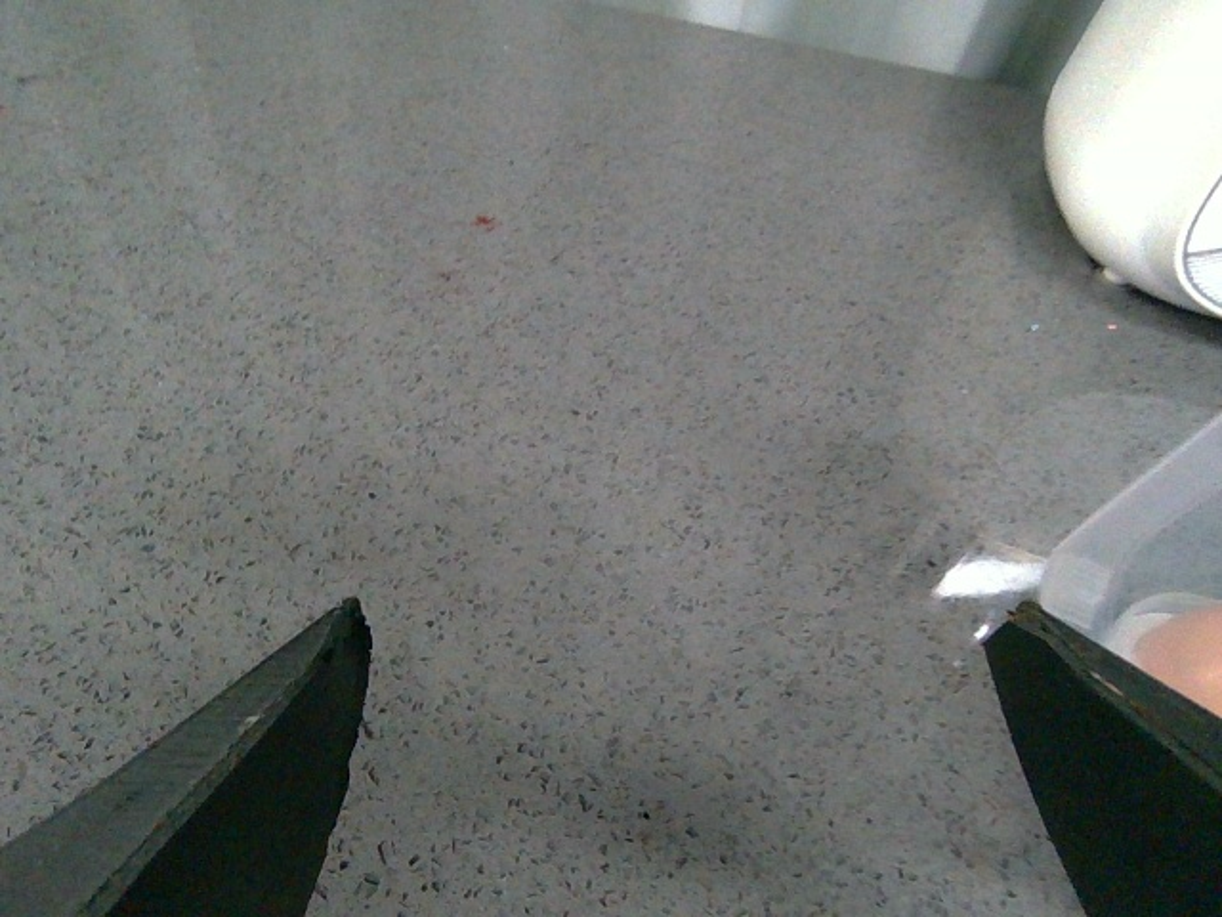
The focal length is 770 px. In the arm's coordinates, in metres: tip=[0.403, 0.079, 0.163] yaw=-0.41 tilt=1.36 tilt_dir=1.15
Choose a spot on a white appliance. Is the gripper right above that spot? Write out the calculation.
White appliance: at (1135, 106)
Where the gripper would land: (618, 904)
Gap right in the image ≈ 0.206 m
Gap up in the image ≈ 0.271 m
Image right, in the arm's axes = (cos(yaw), sin(yaw)) = (cos(-0.41), sin(-0.41)) = (0.917, -0.399)
Image up, in the arm's axes = (-sin(yaw), cos(yaw)) = (0.399, 0.917)
Move = gap right × image right + gap up × image up = 0.206 × (0.917, -0.399) + 0.271 × (0.399, 0.917) = (0.297, 0.166) m
Target = tip + move = (0.403, 0.079) + (0.297, 0.166) = (0.700, 0.245) m
Distance to move = √(0.297² + 0.166²) = 0.340 m
Lined up (within 0.02 m)? 0.340 ≥ 0.02, so no
